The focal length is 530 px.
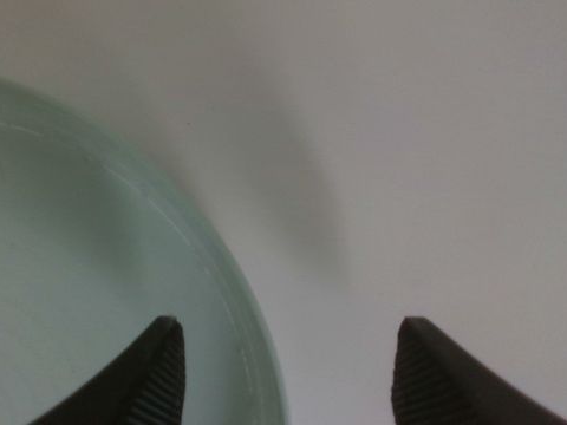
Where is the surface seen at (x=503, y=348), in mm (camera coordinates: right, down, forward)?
(58, 36, 145)

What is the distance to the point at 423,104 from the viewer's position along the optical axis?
0.140m

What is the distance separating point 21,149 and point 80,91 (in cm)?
2.3

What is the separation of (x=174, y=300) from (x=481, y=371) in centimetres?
8.4

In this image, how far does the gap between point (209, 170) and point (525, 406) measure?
91mm

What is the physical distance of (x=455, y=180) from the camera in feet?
0.464

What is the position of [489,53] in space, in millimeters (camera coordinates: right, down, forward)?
(52, -40, 138)

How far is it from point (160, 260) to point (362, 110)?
2.66 inches

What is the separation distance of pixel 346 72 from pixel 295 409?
92 mm

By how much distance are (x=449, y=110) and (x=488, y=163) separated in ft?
0.056

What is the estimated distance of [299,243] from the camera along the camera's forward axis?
0.144 metres

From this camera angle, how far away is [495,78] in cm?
13.9

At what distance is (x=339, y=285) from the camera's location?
14.4 cm

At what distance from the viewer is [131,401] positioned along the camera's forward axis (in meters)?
0.083

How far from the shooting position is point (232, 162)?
0.142m

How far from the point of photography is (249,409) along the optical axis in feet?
0.499

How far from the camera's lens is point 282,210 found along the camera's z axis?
0.143m

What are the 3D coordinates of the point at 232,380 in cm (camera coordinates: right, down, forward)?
(-1.5, 4.7, 15.1)
